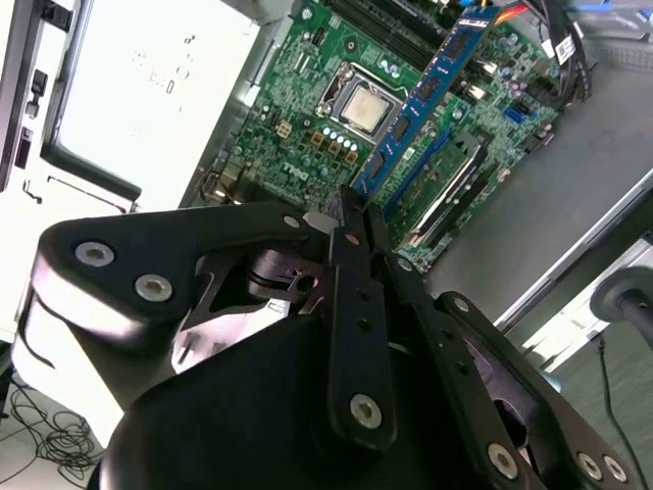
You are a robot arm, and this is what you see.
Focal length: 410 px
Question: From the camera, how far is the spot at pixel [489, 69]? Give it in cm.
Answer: 32.5 cm

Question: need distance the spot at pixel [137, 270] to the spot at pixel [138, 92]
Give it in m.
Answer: 0.179 m

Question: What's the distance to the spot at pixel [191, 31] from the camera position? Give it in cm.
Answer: 20.3 cm

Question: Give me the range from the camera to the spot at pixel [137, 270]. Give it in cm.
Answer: 7.6 cm

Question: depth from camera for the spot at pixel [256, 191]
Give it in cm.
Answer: 34.4 cm

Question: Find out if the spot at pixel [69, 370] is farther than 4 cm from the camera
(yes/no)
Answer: Yes

